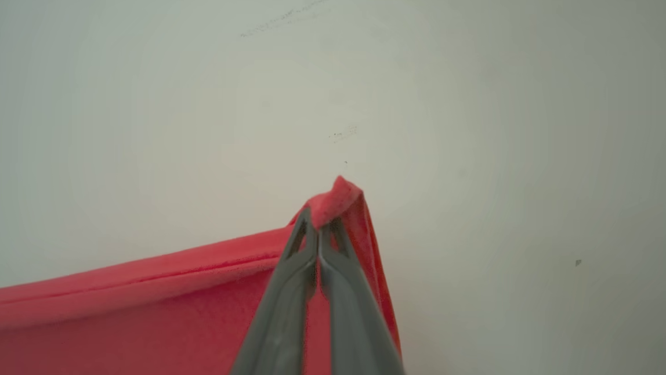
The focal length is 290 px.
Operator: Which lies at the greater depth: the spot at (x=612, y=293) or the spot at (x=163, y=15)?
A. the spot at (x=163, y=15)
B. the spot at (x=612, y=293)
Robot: A
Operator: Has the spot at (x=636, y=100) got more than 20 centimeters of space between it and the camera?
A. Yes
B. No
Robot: A
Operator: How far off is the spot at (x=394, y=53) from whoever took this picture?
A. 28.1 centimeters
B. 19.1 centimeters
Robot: A
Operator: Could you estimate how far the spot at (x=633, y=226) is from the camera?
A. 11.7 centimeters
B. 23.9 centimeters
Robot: B
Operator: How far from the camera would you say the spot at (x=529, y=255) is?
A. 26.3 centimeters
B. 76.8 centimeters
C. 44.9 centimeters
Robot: A
